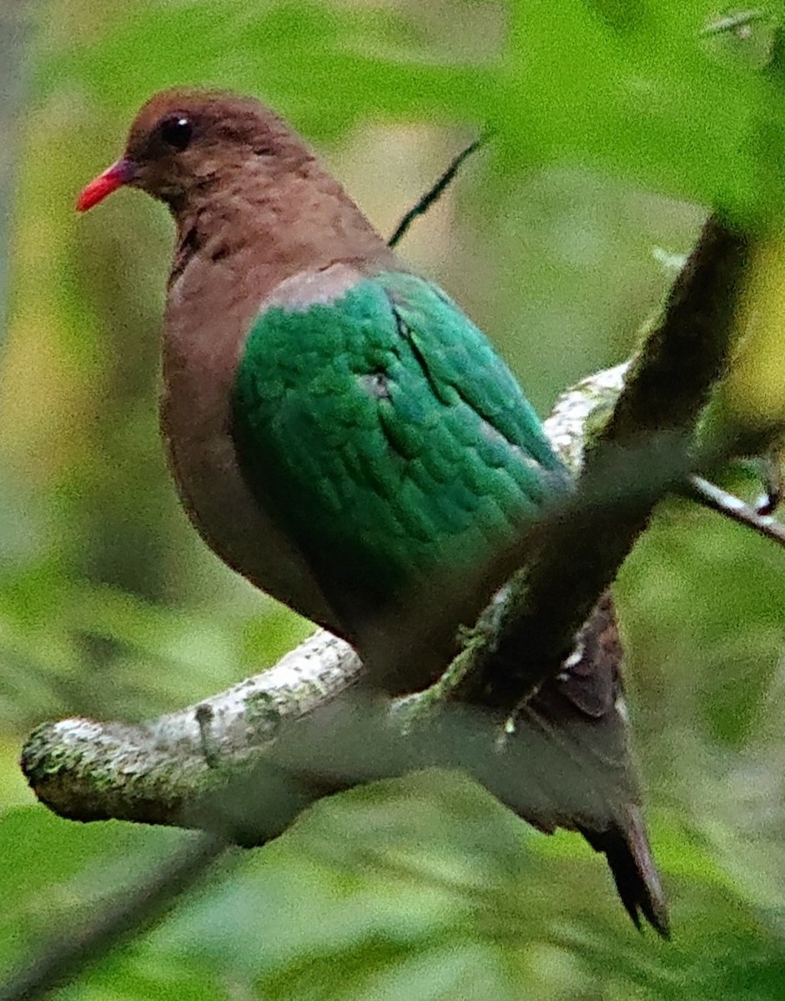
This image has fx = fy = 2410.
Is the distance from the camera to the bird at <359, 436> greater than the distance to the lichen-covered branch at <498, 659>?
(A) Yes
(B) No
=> (A)
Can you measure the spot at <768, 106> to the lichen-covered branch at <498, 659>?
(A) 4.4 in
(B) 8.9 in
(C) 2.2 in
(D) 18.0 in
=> (B)
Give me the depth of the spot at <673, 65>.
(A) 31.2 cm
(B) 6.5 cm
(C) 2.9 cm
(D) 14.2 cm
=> (A)
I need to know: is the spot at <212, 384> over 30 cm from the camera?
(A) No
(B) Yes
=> (B)
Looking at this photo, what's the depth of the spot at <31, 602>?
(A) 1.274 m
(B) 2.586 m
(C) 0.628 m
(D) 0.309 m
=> (C)
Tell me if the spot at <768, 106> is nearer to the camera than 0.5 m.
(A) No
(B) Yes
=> (B)
